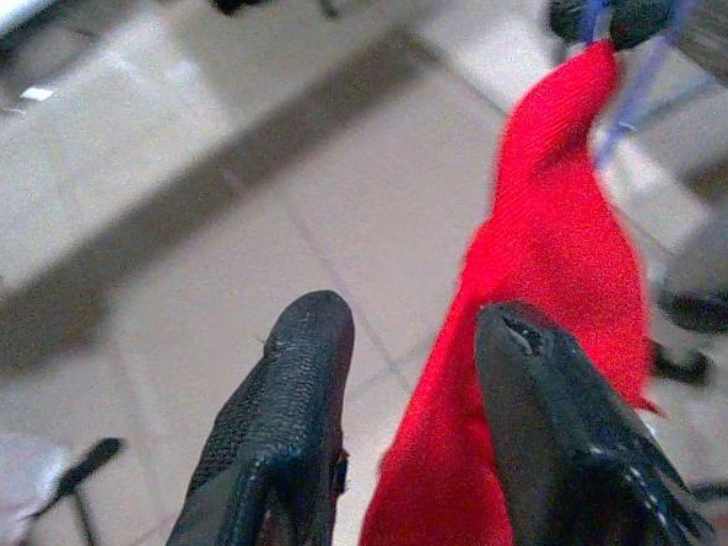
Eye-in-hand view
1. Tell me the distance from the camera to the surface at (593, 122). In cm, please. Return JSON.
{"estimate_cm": 14.5}
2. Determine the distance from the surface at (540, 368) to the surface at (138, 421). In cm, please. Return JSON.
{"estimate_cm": 111.2}
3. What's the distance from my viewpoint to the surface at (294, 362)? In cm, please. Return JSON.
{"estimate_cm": 7.1}
